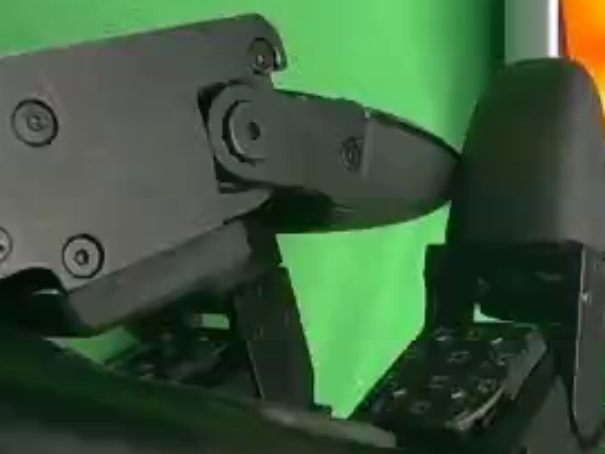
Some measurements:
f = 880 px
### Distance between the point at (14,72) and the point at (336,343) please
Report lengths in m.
0.137 m

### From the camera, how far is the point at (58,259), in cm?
9.6 cm

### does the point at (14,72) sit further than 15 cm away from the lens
nope

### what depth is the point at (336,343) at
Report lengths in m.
0.217 m

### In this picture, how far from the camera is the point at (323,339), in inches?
8.4 in

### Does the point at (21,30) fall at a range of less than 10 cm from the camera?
nope

